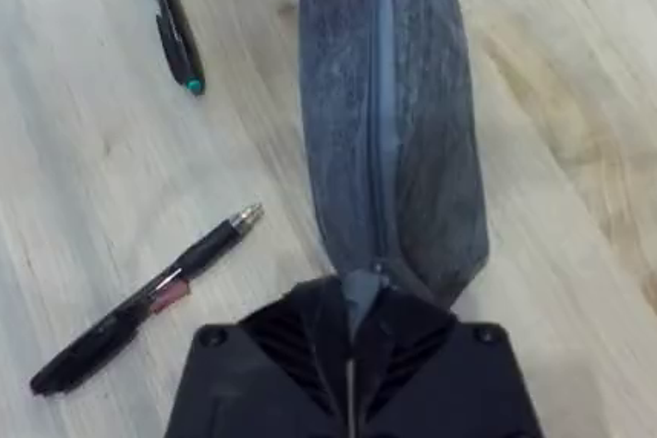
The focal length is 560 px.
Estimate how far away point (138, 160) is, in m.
0.311
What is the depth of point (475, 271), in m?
0.264
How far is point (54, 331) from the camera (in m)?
0.292
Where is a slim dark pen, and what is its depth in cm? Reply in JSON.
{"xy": [97, 346], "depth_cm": 27.9}
